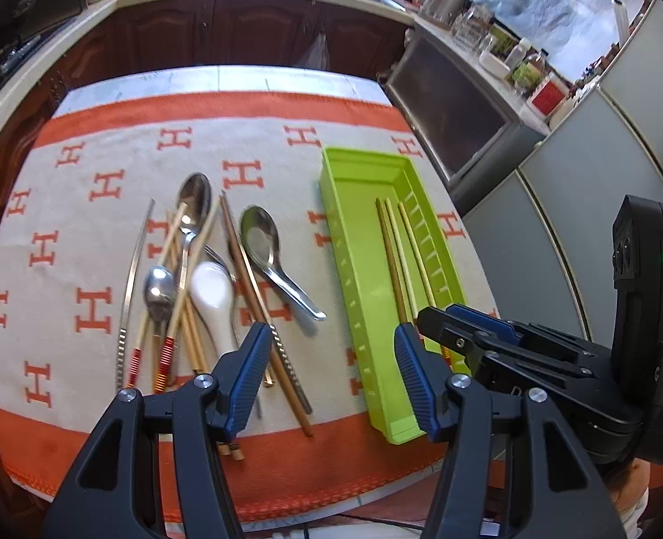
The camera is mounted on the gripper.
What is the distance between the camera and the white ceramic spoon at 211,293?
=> 8.5 in.
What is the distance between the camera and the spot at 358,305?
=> 8.9 in.
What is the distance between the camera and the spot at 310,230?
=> 11.4 in.
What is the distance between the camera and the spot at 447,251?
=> 10.7 in.
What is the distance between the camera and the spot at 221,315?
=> 8.4 in.
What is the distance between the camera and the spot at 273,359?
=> 8.7 in.
